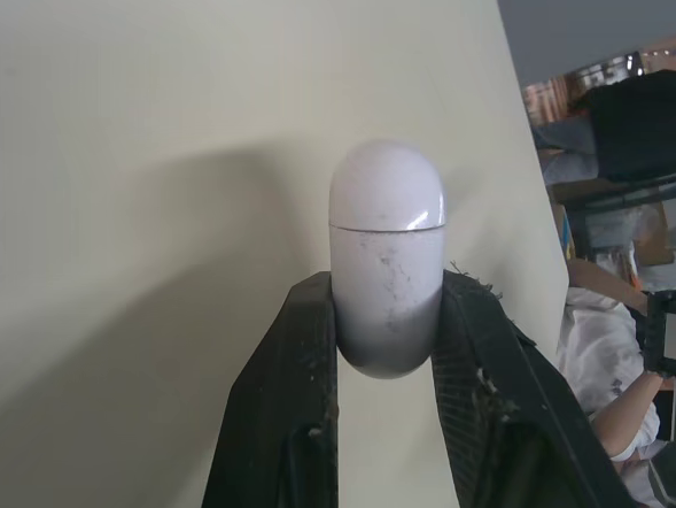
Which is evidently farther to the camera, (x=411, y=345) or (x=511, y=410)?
(x=411, y=345)

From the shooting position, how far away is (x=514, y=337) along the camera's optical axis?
0.223 feet

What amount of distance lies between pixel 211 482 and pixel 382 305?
0.118 feet

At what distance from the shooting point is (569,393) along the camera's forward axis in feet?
0.206

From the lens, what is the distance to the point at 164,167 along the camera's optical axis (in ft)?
0.305

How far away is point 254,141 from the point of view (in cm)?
11.4

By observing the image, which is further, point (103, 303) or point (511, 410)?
point (103, 303)

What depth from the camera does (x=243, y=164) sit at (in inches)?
4.32

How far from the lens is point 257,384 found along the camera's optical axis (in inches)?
2.58

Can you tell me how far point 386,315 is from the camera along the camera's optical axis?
0.249 ft

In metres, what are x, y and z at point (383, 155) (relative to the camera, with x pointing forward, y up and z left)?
(0.077, 0.017, -0.008)

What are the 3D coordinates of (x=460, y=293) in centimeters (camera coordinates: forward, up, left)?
(7.7, -0.7, -2.1)

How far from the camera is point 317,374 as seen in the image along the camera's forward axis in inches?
2.54

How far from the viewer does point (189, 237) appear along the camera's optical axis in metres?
0.095

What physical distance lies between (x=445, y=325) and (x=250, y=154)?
2.54 inches

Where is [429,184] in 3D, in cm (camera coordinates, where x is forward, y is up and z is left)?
(7.6, 1.2, -1.6)

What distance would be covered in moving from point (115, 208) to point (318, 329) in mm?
46

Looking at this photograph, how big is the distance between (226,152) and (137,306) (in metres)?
0.041

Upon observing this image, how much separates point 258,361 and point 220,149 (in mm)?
57

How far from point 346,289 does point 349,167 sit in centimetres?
2.1

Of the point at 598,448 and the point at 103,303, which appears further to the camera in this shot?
the point at 103,303
